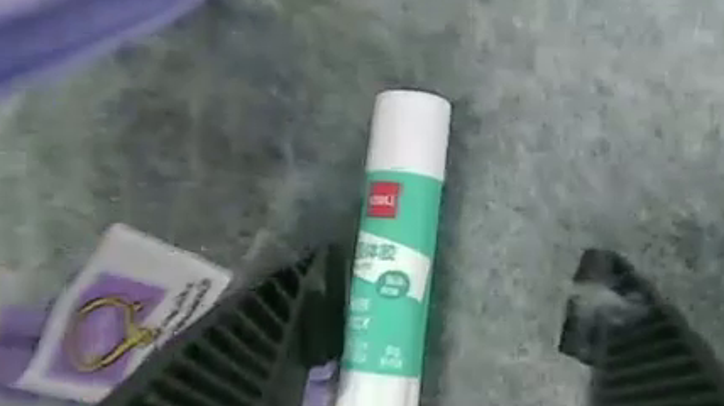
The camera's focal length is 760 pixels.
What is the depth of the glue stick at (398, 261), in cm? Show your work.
Actual size ≈ 1.9 cm
Opposite edges: (354, 256), (433, 266)
Size in pixels = √((433 − 354)² + (266 − 256)²) = 80 px
Distance from the camera = focal length × actual size ÷ size in pixels = 760 × 1.9 ÷ 80 = 18.1 cm
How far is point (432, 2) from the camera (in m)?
0.216
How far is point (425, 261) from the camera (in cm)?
18.3
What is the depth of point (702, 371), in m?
0.099
